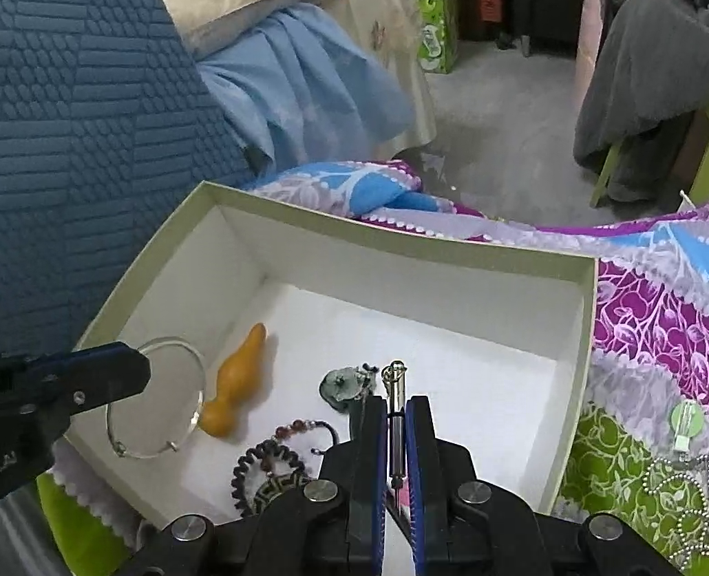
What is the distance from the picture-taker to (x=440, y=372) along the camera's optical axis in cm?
26.4

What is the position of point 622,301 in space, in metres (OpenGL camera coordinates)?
(0.182, -0.008, -0.247)

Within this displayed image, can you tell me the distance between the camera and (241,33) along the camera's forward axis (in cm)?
37.3

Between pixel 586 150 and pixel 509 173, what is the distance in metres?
0.215

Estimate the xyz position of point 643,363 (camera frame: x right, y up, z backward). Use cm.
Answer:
(18.4, -4.8, -22.2)

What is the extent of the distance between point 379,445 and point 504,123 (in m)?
1.185

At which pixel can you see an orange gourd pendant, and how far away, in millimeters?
(239, 391), 277 millimeters

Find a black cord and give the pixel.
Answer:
[372,370]

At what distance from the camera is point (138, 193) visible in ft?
0.984

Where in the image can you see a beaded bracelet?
[270,471]

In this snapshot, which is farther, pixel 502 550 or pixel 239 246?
pixel 239 246

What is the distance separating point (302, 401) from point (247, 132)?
0.838 feet

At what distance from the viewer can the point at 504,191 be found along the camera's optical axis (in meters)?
0.930

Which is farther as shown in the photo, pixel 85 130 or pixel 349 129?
pixel 349 129

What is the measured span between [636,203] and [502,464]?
874 mm

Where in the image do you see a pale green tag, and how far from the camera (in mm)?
(686,423), 195 mm

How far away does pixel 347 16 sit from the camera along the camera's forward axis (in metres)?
0.536

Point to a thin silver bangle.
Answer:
(157, 398)

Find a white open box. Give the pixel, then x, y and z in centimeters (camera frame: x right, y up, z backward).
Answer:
(394, 247), at (2.0, 2.0, -21.1)

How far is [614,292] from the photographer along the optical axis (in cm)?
24.7

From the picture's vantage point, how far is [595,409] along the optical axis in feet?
0.696

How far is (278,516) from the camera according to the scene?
0.069m

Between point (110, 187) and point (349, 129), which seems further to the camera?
point (349, 129)
